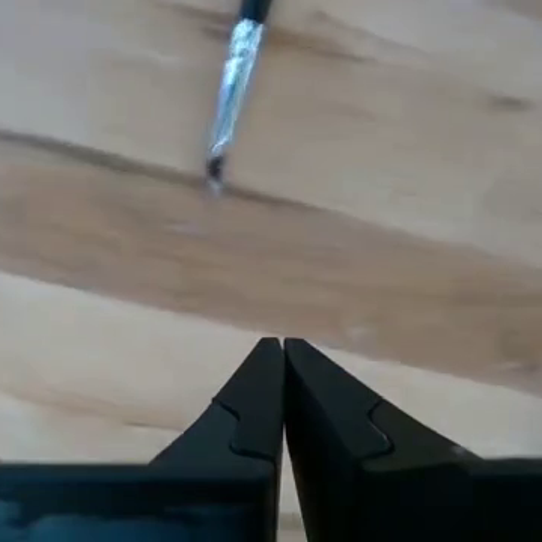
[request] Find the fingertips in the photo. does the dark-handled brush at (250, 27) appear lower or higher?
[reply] Higher.
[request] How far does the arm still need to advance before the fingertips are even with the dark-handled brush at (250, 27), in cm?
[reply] 2.5cm.
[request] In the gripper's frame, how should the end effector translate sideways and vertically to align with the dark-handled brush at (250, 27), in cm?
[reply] 0.9cm left and 6.8cm up.
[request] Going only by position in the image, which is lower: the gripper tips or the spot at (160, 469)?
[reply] The spot at (160, 469).
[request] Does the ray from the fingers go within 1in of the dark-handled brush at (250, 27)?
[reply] Nope.
